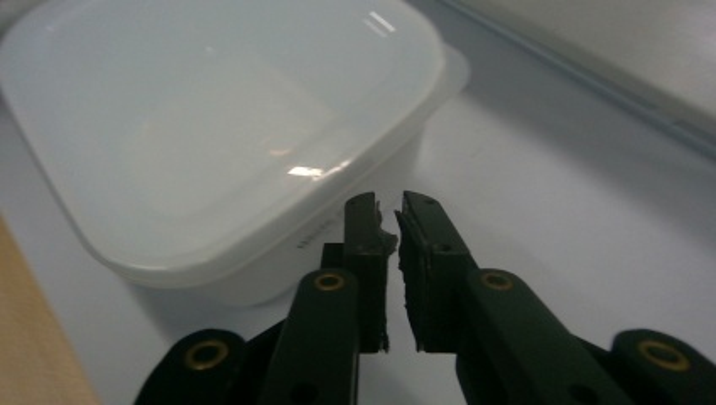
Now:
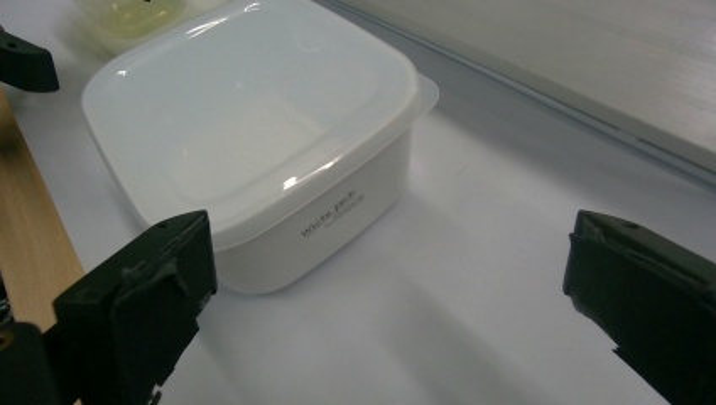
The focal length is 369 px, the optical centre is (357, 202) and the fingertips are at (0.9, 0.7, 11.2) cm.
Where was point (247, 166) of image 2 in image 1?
[235, 158]
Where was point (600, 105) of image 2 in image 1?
[638, 80]
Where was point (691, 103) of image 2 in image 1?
out of view
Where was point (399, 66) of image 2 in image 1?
[423, 36]
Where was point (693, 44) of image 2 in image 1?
out of view
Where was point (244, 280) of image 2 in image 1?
[237, 296]
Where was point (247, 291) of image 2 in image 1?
[241, 303]
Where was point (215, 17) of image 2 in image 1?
out of view
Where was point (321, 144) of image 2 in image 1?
[329, 136]
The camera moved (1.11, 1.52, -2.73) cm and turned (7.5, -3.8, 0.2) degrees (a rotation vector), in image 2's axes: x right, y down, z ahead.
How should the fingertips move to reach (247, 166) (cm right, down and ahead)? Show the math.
Match in image 1: (235, 158)
Lens distortion: small
With the camera's turn undone = (235, 158) rotated by (-7.5, 3.8, -0.2) degrees = (262, 207)
Shift in y = 207 - 166 = 41 px
Pixels from centre = 207 - 202 = 5 px
Depth = (focal length * move down - pixels from centre * move ahead) / shift = (369 * 1.52 - 5 * (-2.73)) / 41 = (560.88 - (-13.65)) / 41 = 574.53 / 41 = 14.0 cm
Right of the camera = (x - centre x) * depth / focal length = (247 - 357) * 14.0 / 369 = -4.2 cm
Down from the camera = (y - centre y) * depth / focal length = (166 - 202) * 14.0 / 369 = -1.4 cm
Offset = (right, down, depth) - fingertips = (-4.2, -1.4, 14.0) - (0.9, 0.7, 11.2) = (-5.1, -2.1, 2.8) cm
Between the fingers? no
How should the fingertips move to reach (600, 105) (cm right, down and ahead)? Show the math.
Match in image 1: (638, 80)
Lens distortion: small
With the camera's turn undone = (638, 80) rotated by (-7.5, 3.8, -0.2) degrees = (667, 126)
Shift in x = 667 - 600 = 67 px
Pixels from centre = 667 - 357 = 310 px
Depth = (focal length * move right - pixels from centre * move ahead) / shift = (369 * 1.11 - 310 * (-2.73)) / 67 = (409.59 - (-846.3)) / 67 = 1255.89 / 67 = 18.7 cm
Right of the camera = (x - centre x) * depth / focal length = (600 - 357) * 18.7 / 369 = 12.3 cm
Down from the camera = (y - centre y) * depth / focal length = (105 - 202) * 18.7 / 369 = -4.9 cm
Offset = (right, down, depth) - fingertips = (12.3, -4.9, 18.7) - (0.9, 0.7, 11.2) = (11.4, -5.6, 7.5) cm
Between the fingers? no
